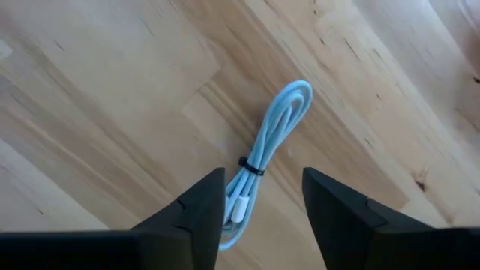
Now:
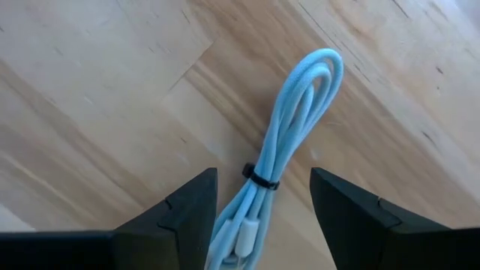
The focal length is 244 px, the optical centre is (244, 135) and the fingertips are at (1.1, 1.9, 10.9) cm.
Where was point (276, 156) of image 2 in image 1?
[264, 152]
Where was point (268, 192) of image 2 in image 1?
[257, 177]
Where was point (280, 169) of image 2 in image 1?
[265, 161]
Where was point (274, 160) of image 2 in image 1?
[262, 155]
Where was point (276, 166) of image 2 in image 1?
[263, 159]
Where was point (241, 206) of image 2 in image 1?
[237, 187]
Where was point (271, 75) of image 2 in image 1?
[262, 93]
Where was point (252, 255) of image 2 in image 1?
[243, 222]
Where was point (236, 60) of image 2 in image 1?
[238, 80]
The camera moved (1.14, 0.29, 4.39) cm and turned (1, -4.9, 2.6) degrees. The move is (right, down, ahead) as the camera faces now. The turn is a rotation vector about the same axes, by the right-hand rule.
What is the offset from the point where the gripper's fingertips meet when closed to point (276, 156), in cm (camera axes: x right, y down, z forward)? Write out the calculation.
Match in image 1: (264, 152)
Lens distortion: small, but there's too little parallax to triangulate reliably
Estimated depth ≈ 10.4 cm
Right of the camera = (x − centre x) × depth ÷ focal length = (276 − 244) × 10.4 ÷ 244 = 1.4 cm
Down from the camera = (y − centre y) × depth ÷ focal length = (156 − 135) × 10.4 ÷ 244 = 0.9 cm
From the fingertips = (right, down, depth) − fingertips = (1.4, 0.9, 10.4) − (1.1, 1.9, 10.9) = (0.3, -1.0, -0.5) cm
Between the fingers? maybe
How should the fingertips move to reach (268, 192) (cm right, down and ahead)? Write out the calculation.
Match in image 1: (257, 177)
Lens distortion: small
Without the rotation = (257, 177) rotated by (-1, 4.9, -2.6) degrees = (280, 181)
Parallax in x = 280 − 268 = 12 px
Pixels from centre = 280 − 244 = 36 px
Depth = (focal length × move right − pixels from centre × move ahead) ÷ parallax = (244 × 1.14 − 36 × 4.39) ÷ 12 = (278.16 − 158.04) ÷ 12 = 120.12 ÷ 12 = 10.0 cm
Right of the camera = (x − centre x) × depth ÷ focal length = (268 − 244) × 10.0 ÷ 244 = 1.0 cm
Down from the camera = (y − centre y) × depth ÷ focal length = (192 − 135) × 10.0 ÷ 244 = 2.3 cm
From the fingertips = (right, down, depth) − fingertips = (1.0, 2.3, 10.0) − (1.1, 1.9, 10.9) = (-0.1, 0.4, -0.9) cm
Between the fingers? yes
